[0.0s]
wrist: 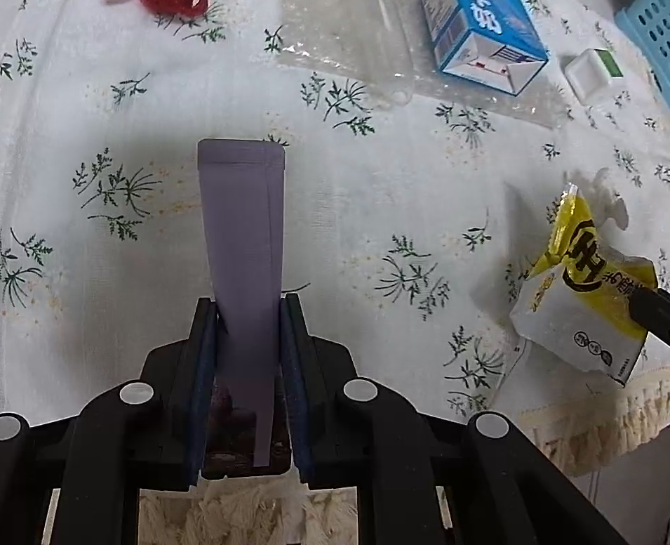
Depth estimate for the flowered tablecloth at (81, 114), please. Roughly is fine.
around 175 mm
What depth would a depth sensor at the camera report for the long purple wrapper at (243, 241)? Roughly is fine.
around 122 mm
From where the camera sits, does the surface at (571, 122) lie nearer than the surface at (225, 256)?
no
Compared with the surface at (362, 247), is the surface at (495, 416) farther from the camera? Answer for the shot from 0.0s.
no
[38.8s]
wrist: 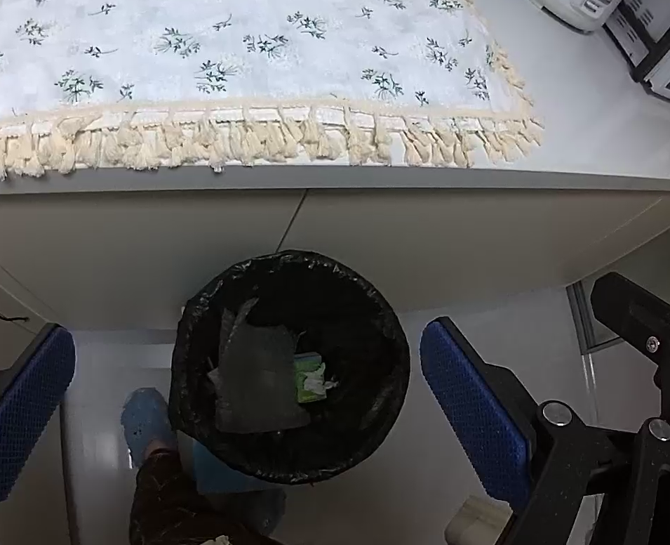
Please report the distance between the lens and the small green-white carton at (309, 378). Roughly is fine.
around 695 mm
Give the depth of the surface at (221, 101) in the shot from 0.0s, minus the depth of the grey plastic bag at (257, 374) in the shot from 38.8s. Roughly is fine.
-436 mm
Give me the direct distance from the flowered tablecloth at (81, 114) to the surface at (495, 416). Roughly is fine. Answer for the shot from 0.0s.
around 211 mm
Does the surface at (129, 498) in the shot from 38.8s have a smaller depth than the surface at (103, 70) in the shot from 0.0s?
no
